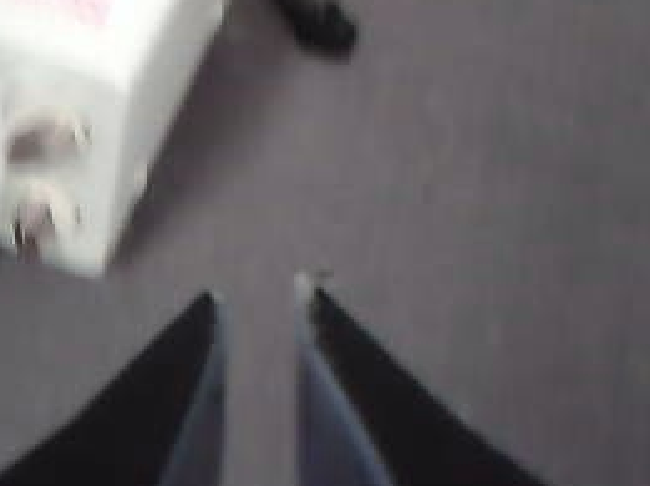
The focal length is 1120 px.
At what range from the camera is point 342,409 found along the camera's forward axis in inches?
4.11

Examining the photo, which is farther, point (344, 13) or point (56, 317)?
point (344, 13)

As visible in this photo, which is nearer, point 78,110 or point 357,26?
point 78,110

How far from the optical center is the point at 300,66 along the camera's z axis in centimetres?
69.2

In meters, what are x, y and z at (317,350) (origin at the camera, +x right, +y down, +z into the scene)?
(-0.001, 0.011, 0.117)

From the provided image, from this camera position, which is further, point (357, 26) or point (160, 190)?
point (357, 26)

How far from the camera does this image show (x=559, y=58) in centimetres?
74.5

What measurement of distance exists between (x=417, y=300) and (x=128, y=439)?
0.547 meters

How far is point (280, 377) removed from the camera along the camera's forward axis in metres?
0.597

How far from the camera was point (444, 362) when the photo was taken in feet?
2.045

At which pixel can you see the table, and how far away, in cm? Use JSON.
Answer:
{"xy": [628, 205], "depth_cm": 70.2}

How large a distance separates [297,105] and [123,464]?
0.595 metres

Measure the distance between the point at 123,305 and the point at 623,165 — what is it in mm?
328

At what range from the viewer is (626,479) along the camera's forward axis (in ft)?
2.030

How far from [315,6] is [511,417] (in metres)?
0.276

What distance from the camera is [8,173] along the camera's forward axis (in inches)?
19.67

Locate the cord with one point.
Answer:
(320, 26)

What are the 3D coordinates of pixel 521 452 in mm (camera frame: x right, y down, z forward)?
(102, 108, 611)

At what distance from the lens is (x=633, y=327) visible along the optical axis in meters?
0.663
